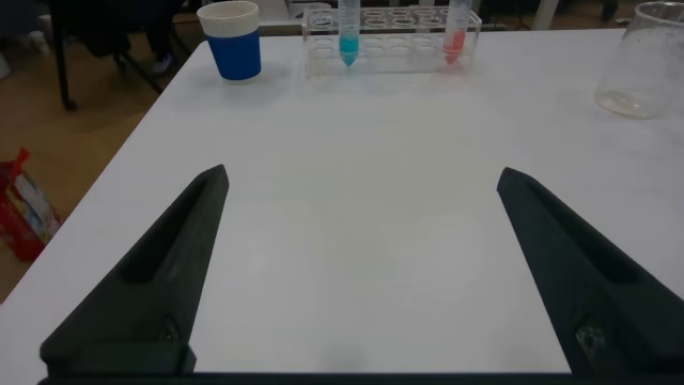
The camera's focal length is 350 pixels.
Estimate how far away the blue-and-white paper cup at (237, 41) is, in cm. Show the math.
Real size ≈ 6.4 cm
Edge pixels: (209, 43), (259, 40)
Size in pixels = √((259 − 209)² + (43 − 40)²) = 50 px
Distance = focal length × real size ÷ size in pixels = 350 × 6.4 ÷ 50 = 44.8 cm
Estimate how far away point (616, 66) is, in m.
0.395
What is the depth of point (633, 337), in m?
0.068
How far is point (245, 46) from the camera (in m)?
0.449
